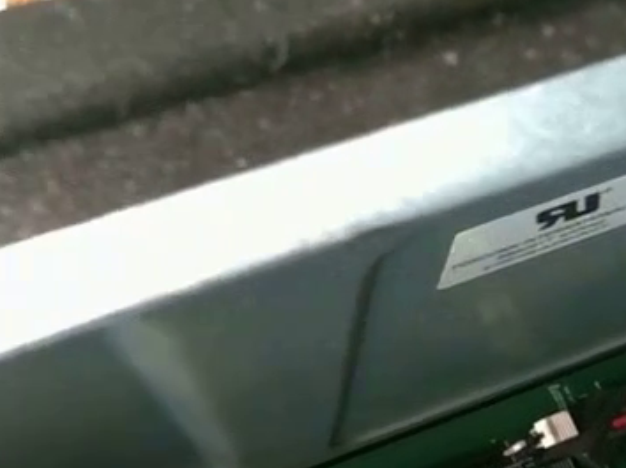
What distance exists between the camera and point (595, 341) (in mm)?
169

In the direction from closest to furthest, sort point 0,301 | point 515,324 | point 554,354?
point 0,301
point 515,324
point 554,354

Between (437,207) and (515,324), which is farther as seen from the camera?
(515,324)

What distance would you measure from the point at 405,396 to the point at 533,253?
62 mm

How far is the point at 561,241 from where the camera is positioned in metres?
0.090

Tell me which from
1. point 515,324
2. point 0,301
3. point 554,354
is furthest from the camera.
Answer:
point 554,354

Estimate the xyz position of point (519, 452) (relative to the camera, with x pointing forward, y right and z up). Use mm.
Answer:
(169, 52, -55)

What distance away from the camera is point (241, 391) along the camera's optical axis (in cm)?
10.1

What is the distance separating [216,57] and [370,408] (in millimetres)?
113

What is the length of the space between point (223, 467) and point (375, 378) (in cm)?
4.5

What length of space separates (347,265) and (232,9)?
3.8cm

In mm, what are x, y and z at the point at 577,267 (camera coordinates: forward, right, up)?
(104, 40, -5)

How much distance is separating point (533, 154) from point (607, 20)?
0.010 meters

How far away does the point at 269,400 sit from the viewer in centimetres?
11.0

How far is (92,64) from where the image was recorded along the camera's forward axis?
37 millimetres

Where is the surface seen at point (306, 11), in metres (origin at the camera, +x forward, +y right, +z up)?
(0.039, 0.000, 0.012)

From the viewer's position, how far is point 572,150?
38mm

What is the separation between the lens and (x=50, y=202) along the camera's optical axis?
0.035 metres

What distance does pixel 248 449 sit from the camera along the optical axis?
0.135 metres

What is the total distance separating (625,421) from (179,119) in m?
0.152

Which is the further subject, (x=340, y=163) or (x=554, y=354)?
(x=554, y=354)

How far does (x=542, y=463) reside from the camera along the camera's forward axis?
0.166 metres

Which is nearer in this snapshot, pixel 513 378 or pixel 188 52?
pixel 188 52
